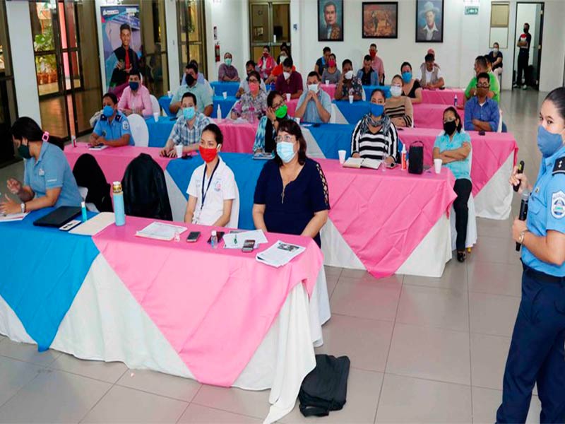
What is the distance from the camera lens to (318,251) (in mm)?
3393

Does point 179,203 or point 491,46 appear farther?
point 491,46

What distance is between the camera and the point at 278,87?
9.77m

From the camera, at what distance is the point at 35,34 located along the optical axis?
9383mm

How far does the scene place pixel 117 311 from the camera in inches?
138

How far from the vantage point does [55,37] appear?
988cm

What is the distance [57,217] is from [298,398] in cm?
190

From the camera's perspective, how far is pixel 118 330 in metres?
3.56

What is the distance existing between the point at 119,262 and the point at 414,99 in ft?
22.4

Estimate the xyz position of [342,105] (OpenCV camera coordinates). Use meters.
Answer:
(0.93, -1.66, 9.12)

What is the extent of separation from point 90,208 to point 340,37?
12.9m

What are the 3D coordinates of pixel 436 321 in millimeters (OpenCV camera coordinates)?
(1075, 764, 4102)

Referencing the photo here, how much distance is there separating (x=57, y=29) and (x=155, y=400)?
8.41m

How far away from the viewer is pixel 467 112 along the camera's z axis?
23.1ft

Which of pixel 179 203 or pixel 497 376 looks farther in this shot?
pixel 179 203

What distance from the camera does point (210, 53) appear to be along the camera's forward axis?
1574 cm

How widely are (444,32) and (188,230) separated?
13.9m

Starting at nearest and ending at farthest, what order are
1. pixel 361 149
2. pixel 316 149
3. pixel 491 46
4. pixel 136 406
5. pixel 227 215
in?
pixel 136 406 < pixel 227 215 < pixel 361 149 < pixel 316 149 < pixel 491 46

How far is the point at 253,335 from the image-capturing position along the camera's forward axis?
10.6ft

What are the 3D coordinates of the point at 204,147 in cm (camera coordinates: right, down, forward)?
(-56, -46, 419)

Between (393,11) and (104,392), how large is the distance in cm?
1465

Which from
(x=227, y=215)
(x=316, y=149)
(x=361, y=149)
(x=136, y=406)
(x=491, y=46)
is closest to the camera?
(x=136, y=406)
